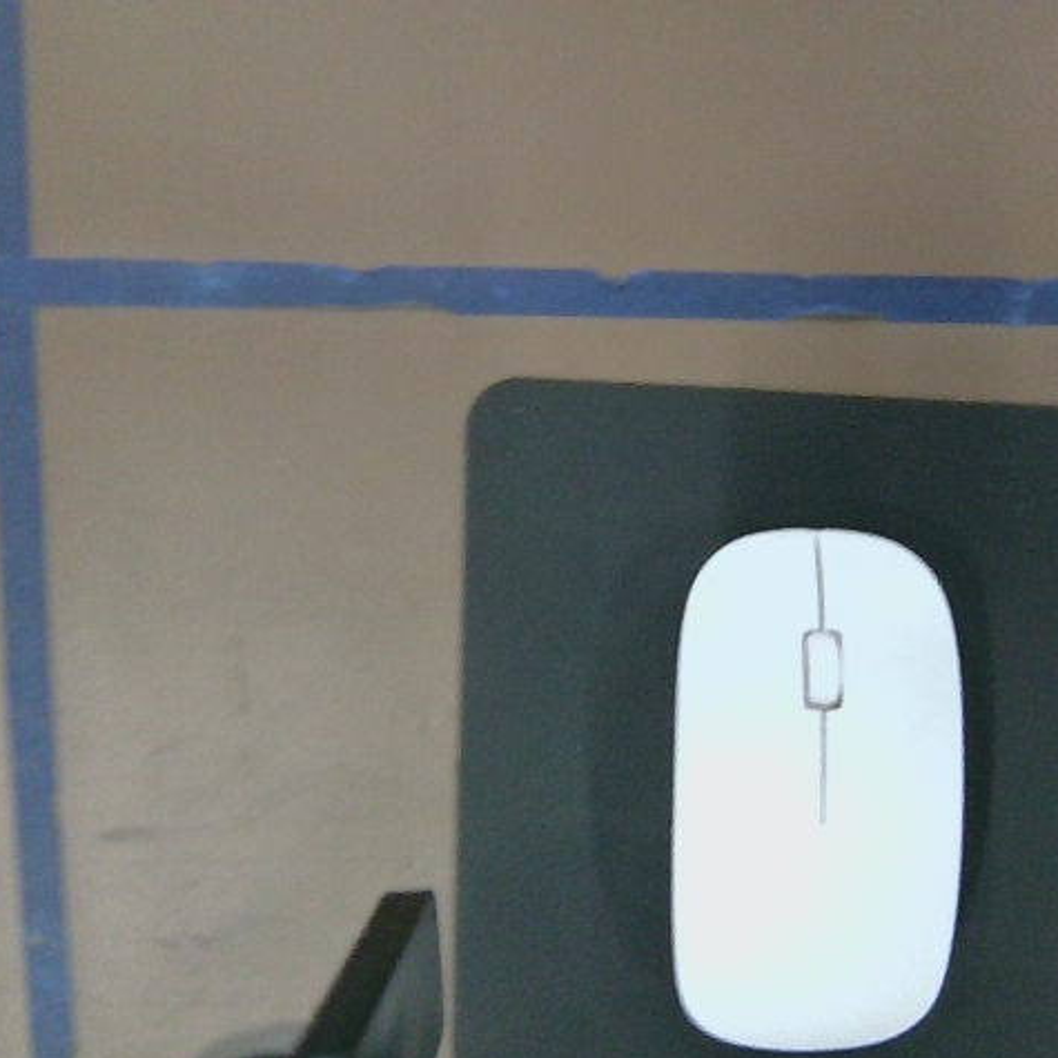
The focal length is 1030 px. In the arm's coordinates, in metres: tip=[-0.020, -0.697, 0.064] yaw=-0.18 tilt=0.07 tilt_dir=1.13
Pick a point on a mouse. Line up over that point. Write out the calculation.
Mouse: at (816, 774)
Where the gripper would land: (730, 831)
Gap right in the picture ≈ 0.016 m
Gap up in the picture ≈ 0.011 m
Picture right, in the arm's axes = (cos(yaw), sin(yaw)) = (cos(-0.18), sin(-0.18)) = (0.984, -0.179)
Picture up, in the arm's axes = (-sin(yaw), cos(yaw)) = (0.179, 0.984)
Move = gap right × picture right + gap up × picture up = 0.016 × (0.984, -0.179) + 0.011 × (0.179, 0.984) = (0.018, 0.008) m
Goal = tip + move = (-0.020, -0.697) + (0.018, 0.008) = (-0.002, -0.689) m
Distance to move = √(0.018² + 0.008²) = 0.01970 m
Lined up to begin with (within 0.02 m)? 0.01970 < 0.02, so yes
